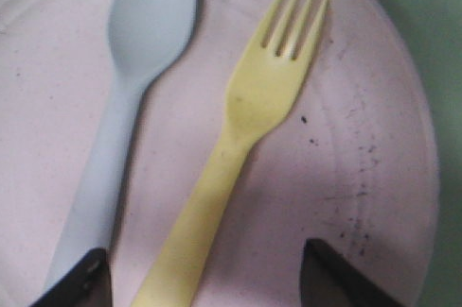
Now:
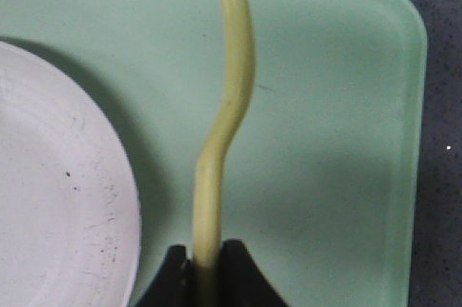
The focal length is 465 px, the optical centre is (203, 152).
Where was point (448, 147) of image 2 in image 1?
out of view
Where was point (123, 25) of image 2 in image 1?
out of view
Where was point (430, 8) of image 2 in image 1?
out of view
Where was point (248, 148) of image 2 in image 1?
out of view
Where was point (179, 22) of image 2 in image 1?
out of view
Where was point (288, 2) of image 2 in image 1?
out of view
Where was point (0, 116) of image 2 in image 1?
[221, 25]
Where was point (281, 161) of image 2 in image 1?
out of view
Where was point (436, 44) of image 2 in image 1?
out of view
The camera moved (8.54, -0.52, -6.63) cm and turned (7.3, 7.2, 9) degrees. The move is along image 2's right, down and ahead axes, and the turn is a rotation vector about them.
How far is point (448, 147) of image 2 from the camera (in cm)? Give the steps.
Same point in image 1: out of view, so can't triangulate
Estimated depth ≈ 25.7 cm
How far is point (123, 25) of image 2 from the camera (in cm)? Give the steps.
Same point in image 1: out of view, so can't triangulate
Estimated depth ≈ 25.8 cm
